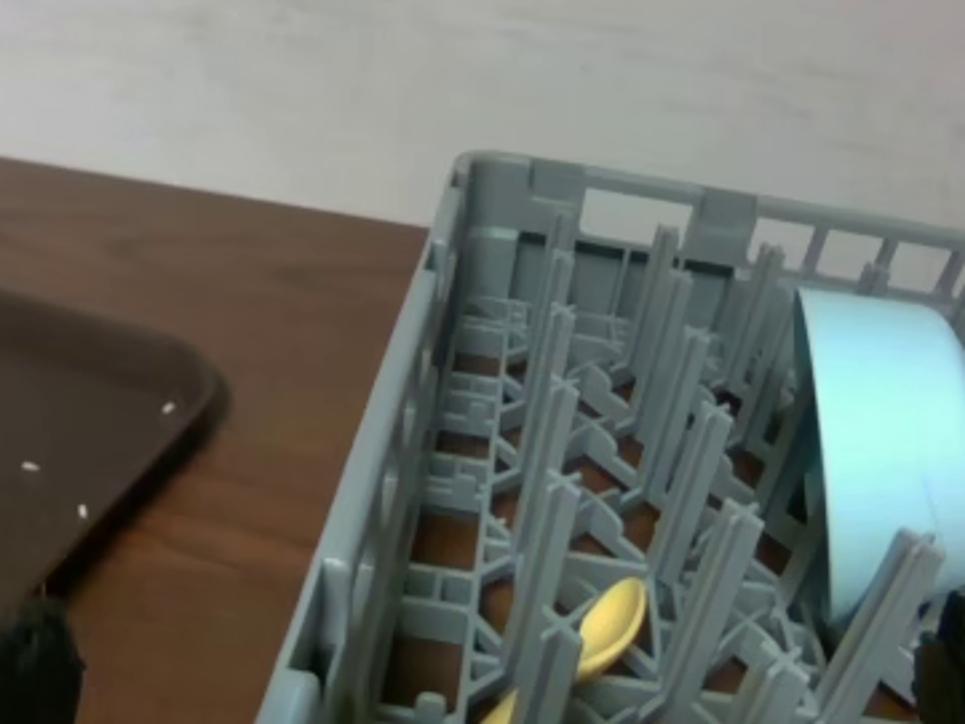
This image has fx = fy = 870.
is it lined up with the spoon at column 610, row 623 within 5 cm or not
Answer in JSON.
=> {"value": false}
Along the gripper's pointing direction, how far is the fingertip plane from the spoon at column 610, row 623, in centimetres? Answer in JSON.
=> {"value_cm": 14.2}
